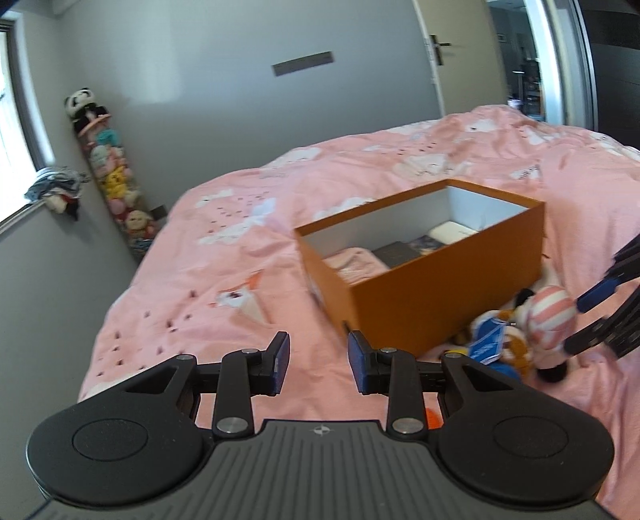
Distance of the point at column 131, row 66 from the lens (metres)? Estimated at 1.42 m.
From the camera's point of view, is the point at column 139, row 256 or the point at column 357, row 265 farther away? The point at column 139, row 256.
What's the range from the camera to the point at column 150, row 303 (metres)? Estimated at 0.48 m.
